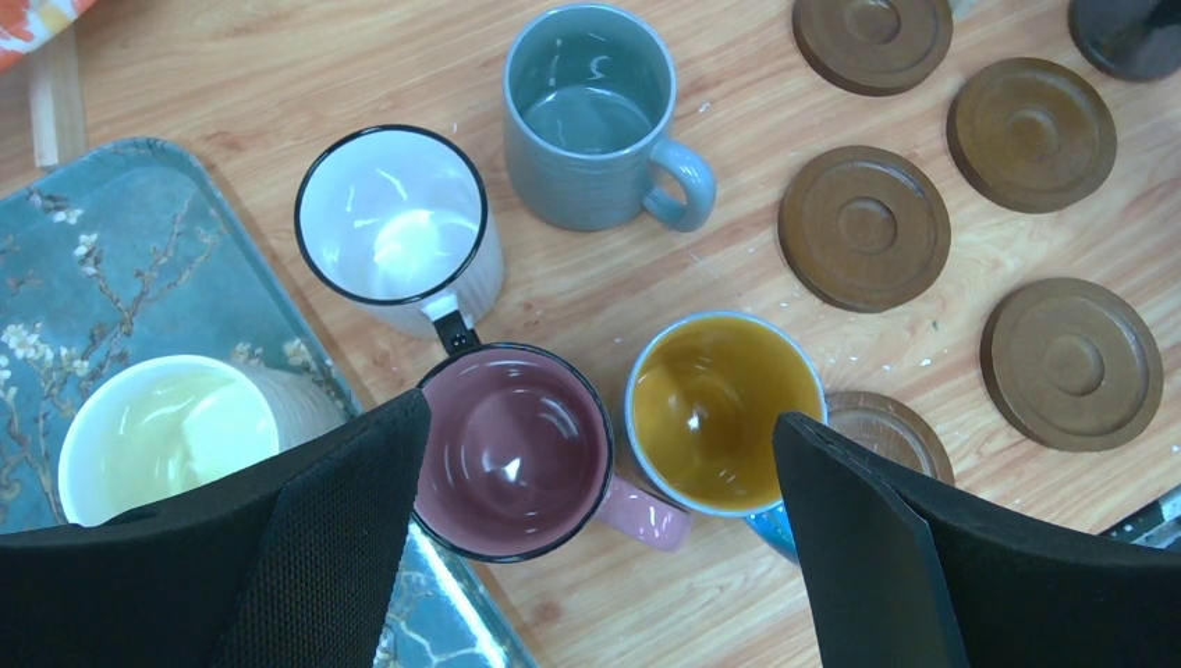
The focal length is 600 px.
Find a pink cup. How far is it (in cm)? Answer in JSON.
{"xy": [518, 483], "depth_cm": 34.3}
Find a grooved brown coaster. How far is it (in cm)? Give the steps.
Location: (1071, 369)
Edge pixels: (1073, 279), (1073, 450)
Span in pixels = 450 - 279 = 171 px
True span ≈ 10.9 cm
Distance from the camera = focal length × true span / span in pixels = 600 × 10.9 / 171 = 38.2 cm
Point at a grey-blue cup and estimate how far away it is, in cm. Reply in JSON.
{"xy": [588, 68], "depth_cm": 36.5}
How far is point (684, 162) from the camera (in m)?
0.31
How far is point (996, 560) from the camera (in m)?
0.07
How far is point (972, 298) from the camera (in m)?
0.39
